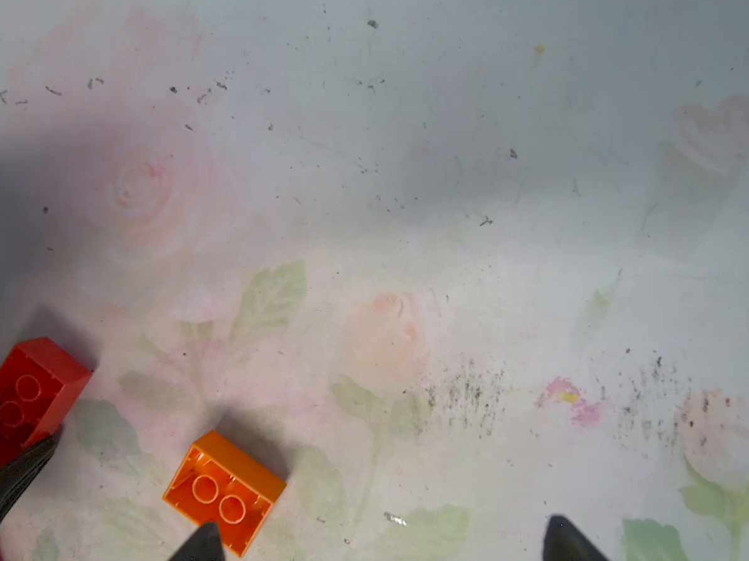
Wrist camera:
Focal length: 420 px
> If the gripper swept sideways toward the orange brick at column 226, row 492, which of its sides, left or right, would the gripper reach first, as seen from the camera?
Right
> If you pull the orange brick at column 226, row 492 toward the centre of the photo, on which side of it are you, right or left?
Right
